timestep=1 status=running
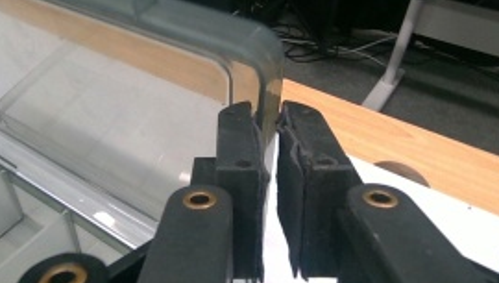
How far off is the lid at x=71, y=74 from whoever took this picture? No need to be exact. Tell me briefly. Close to 0.16 m.
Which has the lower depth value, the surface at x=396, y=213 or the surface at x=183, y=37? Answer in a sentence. That's the surface at x=396, y=213.
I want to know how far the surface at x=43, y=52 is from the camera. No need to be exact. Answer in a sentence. Its depth is about 0.16 m.
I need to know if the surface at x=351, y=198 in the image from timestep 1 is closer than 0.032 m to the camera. no
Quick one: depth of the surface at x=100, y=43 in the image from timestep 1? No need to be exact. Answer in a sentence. It's roughly 0.13 m from the lens.
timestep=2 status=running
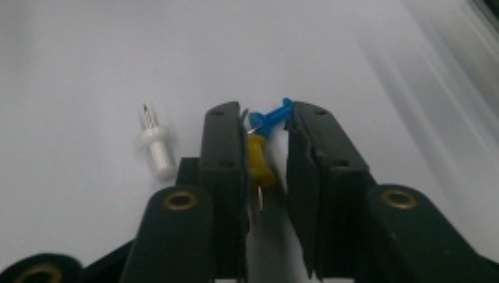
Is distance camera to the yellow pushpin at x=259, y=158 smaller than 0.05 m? no
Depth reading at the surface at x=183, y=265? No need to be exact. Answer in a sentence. It's about 0.05 m away.
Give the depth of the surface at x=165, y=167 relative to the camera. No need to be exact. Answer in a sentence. I'd estimate 0.11 m.
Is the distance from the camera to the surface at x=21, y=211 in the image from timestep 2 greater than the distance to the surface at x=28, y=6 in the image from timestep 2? no
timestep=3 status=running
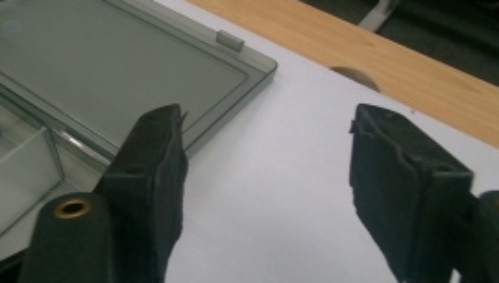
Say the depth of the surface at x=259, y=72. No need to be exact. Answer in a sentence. The surface at x=259, y=72 sits about 0.27 m away.
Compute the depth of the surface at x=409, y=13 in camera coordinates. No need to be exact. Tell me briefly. Maybe 1.61 m.
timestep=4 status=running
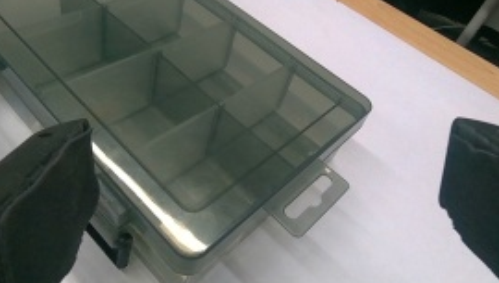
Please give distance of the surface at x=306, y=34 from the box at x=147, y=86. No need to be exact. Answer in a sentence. I get 0.16 m.
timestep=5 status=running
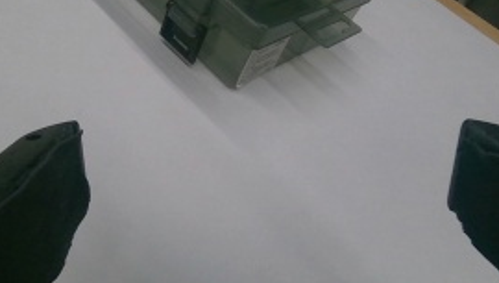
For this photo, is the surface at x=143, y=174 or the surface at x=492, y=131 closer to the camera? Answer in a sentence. Pretty sure it's the surface at x=492, y=131.
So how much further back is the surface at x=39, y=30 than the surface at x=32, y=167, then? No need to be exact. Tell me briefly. Something like 0.13 m.
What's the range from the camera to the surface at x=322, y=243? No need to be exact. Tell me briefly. Roughly 0.18 m from the viewpoint.
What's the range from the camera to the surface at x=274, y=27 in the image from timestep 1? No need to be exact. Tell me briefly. Close to 1.93 m.
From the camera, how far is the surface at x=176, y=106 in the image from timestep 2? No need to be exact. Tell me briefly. Depth: 0.12 m.
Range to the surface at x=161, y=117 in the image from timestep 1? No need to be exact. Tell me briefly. Maybe 0.14 m.
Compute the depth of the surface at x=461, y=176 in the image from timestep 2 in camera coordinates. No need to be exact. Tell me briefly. Depth: 0.11 m.
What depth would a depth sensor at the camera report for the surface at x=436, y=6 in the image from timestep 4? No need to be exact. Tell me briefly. Maybe 1.87 m.
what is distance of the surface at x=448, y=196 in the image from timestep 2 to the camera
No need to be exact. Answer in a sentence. I'd say 0.11 m.
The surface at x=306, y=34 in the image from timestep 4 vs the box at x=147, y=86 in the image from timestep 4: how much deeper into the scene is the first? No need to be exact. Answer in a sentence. My estimate is 0.11 m.
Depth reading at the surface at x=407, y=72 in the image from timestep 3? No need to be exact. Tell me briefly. 0.33 m or so.
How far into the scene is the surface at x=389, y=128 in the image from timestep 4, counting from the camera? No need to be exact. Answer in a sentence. The depth is 0.28 m.
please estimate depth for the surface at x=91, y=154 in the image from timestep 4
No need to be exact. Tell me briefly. About 0.09 m.
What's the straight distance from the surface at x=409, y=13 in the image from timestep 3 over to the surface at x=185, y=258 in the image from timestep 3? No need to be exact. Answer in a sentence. I'd say 1.67 m.
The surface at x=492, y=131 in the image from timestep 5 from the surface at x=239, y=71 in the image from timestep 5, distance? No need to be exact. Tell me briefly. Just about 0.14 m.
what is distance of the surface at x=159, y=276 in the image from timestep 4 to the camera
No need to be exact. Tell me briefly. 0.17 m.
